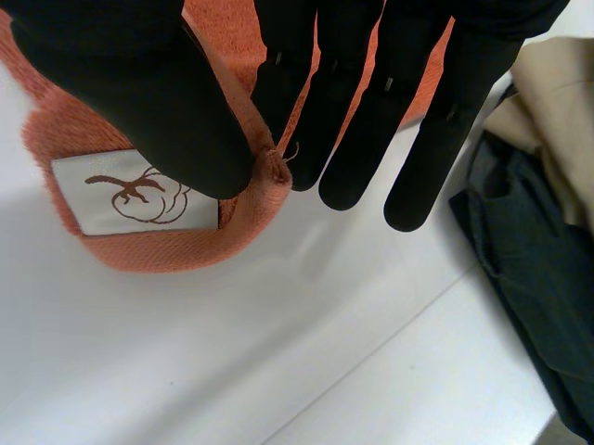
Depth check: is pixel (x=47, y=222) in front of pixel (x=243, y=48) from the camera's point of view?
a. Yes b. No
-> a
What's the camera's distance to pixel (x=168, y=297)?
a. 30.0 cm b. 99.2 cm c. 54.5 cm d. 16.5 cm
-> d
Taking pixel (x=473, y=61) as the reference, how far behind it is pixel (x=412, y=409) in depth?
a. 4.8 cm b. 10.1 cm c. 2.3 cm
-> b
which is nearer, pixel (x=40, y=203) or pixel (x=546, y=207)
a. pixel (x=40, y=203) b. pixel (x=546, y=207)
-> a
